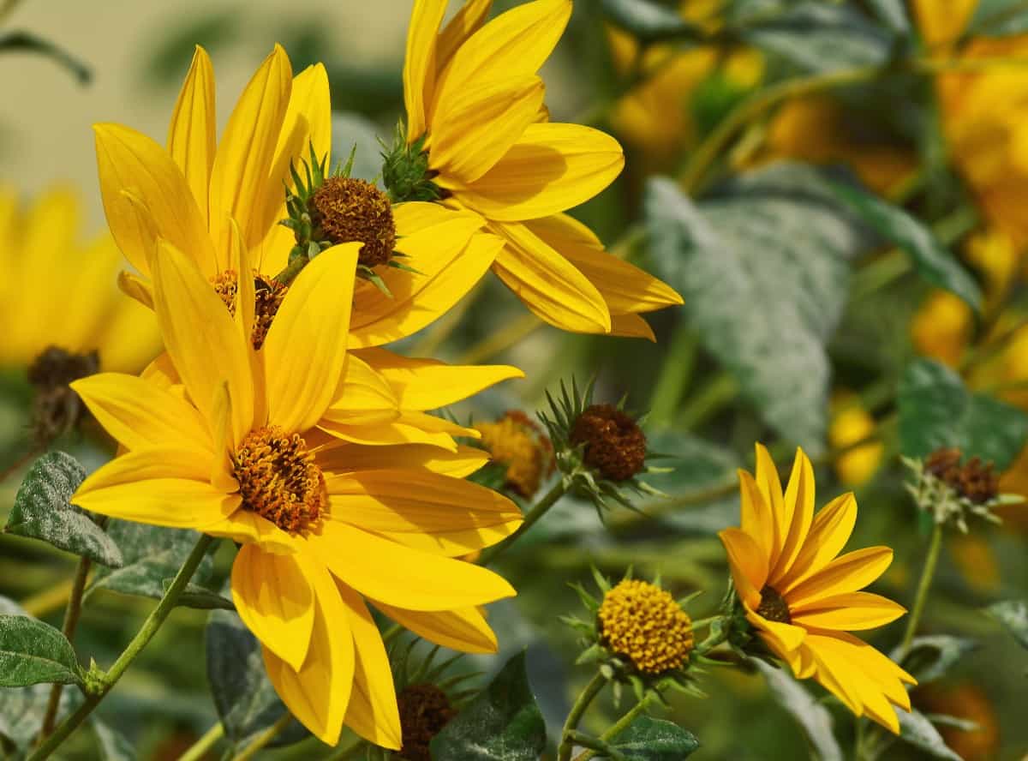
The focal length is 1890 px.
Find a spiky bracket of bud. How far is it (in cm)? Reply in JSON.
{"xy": [576, 452], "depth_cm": 31.7}
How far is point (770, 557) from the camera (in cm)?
29.8
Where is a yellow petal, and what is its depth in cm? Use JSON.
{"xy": [404, 572], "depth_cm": 27.8}
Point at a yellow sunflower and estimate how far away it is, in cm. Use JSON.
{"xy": [304, 483], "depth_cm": 28.8}
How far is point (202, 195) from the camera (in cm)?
29.8
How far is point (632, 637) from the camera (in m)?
0.301
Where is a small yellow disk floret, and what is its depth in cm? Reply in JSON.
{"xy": [646, 626], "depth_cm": 30.0}
